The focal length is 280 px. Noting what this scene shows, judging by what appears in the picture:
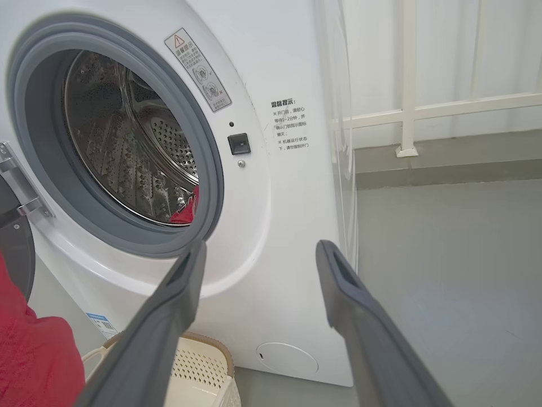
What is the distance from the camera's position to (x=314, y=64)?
0.220 meters

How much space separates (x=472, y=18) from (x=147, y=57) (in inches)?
38.65

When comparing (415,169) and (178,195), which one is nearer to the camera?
(178,195)

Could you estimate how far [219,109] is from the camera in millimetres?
280

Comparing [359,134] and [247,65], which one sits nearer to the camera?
[247,65]

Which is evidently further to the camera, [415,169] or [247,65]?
[415,169]

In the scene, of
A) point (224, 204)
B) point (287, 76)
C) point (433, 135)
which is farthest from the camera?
point (433, 135)

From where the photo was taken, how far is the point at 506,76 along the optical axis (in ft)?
2.834

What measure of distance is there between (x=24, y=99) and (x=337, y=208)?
0.432 metres

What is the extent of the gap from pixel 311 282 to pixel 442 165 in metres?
0.810

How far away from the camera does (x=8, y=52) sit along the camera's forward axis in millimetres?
306

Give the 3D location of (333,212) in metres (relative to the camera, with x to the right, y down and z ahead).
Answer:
(0.065, 0.010, 0.288)

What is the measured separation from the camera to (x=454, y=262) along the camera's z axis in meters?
0.668

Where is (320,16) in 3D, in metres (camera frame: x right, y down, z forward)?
(0.038, -0.143, 0.209)

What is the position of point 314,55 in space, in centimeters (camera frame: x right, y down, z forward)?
(3.5, -11.6, 21.6)

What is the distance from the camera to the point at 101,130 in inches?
23.51

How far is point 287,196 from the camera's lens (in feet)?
0.952

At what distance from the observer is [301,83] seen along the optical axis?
0.752 feet

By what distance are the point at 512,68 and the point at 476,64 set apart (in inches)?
4.39

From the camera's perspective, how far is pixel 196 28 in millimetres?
243

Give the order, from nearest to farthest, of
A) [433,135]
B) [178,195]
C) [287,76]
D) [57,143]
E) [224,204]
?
[287,76], [224,204], [57,143], [178,195], [433,135]

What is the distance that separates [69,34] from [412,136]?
3.357ft

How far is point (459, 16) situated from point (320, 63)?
900 mm
